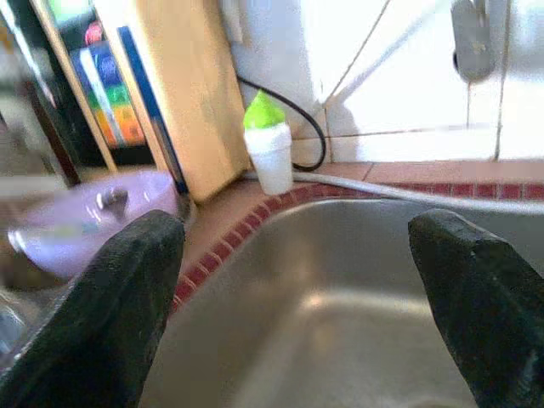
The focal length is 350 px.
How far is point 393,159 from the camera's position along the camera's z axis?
42.7 centimetres

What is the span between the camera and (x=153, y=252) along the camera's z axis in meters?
0.07

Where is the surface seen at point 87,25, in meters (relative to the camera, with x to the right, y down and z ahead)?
(-0.185, -0.174, 0.339)

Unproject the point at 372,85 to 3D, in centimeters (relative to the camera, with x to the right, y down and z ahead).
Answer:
(11.8, -13.4, 40.0)

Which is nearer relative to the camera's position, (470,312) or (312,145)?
(470,312)

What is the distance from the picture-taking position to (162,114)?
349 millimetres

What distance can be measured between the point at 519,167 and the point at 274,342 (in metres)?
0.32

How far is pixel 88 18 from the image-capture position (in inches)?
13.15

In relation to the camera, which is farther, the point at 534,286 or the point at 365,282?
the point at 365,282

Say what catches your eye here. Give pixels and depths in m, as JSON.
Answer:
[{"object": "small green-capped bottle", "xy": [270, 144], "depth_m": 0.378}, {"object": "steel sink", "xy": [340, 315], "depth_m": 0.413}]

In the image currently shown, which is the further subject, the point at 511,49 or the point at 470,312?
the point at 511,49

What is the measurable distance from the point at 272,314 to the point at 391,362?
5.30 inches

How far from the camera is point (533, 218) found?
29.5 centimetres

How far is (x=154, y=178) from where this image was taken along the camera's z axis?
1.193 ft

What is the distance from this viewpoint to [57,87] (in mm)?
406

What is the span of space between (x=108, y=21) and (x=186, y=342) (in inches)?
11.93

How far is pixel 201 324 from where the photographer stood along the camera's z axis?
0.960 feet

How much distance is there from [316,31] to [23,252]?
38.0 centimetres
